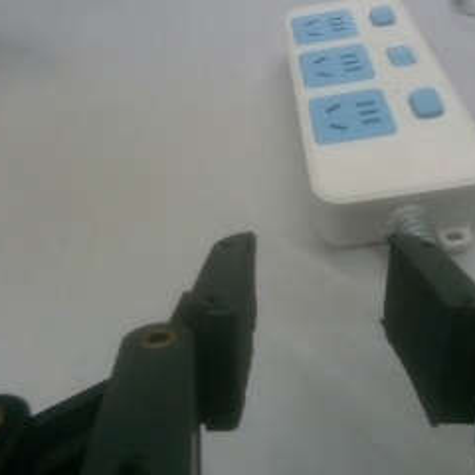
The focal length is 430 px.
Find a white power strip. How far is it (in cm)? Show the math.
Position in the image: (396, 149)
Endpoints: (304, 141), (468, 114)
Size in pixels = √((468 - 304)² + (141 - 114)²) = 166 px
Actual size ≈ 7.0 cm
Depth = focal length × actual size / size in pixels = 430 × 7.0 / 166 = 18.1 cm
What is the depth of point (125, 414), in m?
0.054
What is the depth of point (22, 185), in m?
0.231
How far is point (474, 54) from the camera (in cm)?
26.0
